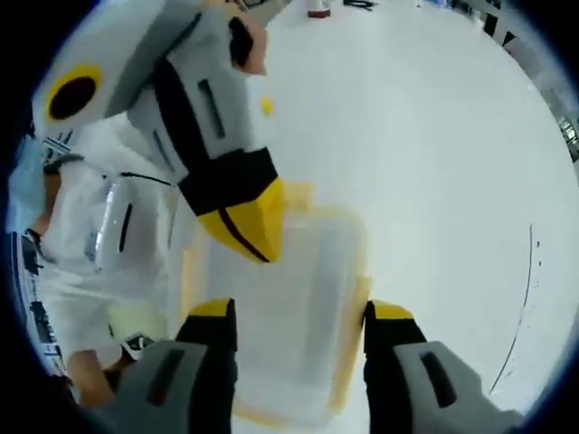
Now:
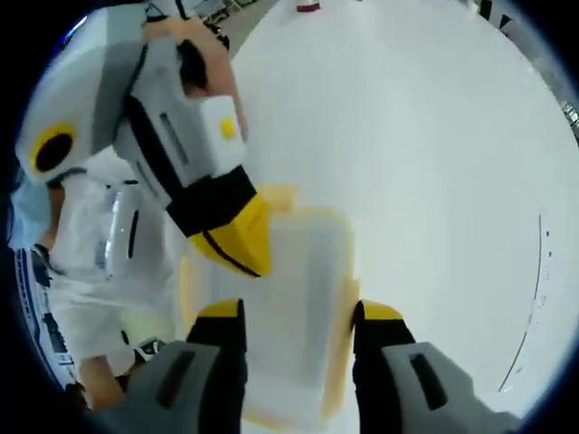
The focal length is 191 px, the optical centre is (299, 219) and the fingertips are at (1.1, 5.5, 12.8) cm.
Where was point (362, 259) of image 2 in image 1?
[373, 258]
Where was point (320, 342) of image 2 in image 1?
[326, 341]
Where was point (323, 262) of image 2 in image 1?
[334, 260]
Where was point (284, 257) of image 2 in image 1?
[293, 253]
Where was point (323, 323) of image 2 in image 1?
[330, 321]
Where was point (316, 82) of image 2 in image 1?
[327, 85]
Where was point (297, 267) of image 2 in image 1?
[306, 263]
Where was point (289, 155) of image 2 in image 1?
[303, 153]
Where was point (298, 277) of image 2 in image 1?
[306, 274]
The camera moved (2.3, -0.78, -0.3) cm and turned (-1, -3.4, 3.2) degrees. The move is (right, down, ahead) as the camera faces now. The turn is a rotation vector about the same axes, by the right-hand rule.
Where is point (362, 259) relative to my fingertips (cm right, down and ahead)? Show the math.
In image 1: (373, 258)
Lens distortion: too large to triangulate
Estimated depth ≈ 17.0 cm
Right of the camera ≈ 5.9 cm
Down from the camera ≈ 3.8 cm
Offset = (right, down, depth) - fingertips = (5.9, 3.8, 17.0) - (1.1, 5.5, 12.8) = (4.8, -1.7, 4.2) cm
Would closing now pinch that exact spot? no
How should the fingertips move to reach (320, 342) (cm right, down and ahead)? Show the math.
In image 1: (326, 341)
Lens distortion: too large to triangulate
Estimated depth ≈ 16.6 cm
Right of the camera ≈ 2.2 cm
Down from the camera ≈ 12.6 cm
Offset = (right, down, depth) - fingertips = (2.2, 12.6, 16.6) - (1.1, 5.5, 12.8) = (1.1, 7.1, 3.8) cm
Would closing now pinch that exact spot? no
